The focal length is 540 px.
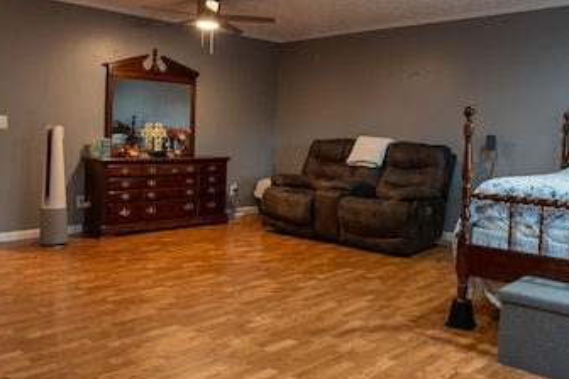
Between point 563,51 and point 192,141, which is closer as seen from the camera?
point 563,51

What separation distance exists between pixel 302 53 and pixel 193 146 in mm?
1951

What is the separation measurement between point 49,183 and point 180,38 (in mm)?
2367

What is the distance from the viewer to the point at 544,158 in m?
5.03

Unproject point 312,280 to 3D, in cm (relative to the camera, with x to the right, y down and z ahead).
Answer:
(22, 69, 419)

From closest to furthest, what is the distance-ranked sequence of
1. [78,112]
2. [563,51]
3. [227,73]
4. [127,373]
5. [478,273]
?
[127,373], [478,273], [563,51], [78,112], [227,73]

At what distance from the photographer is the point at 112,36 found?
5844 mm

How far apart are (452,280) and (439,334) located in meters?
1.19

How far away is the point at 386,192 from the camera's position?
5.38 meters

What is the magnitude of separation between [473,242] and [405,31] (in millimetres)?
3421

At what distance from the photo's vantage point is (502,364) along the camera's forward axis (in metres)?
2.74

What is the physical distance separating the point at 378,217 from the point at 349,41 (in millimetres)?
2626

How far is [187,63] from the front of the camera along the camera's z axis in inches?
256

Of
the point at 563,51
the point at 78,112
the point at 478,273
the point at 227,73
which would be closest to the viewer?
the point at 478,273

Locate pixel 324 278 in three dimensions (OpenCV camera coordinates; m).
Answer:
(0.32, 0.69, 4.24)

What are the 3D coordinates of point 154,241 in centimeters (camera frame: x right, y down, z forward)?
(-130, 51, 552)

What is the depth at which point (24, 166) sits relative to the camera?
17.9ft

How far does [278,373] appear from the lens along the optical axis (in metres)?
2.62

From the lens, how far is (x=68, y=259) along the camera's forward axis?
473cm

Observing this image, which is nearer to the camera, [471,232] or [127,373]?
[127,373]

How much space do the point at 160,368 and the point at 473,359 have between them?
1.58m

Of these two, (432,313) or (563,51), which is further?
(563,51)

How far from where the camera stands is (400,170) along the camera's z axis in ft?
18.8
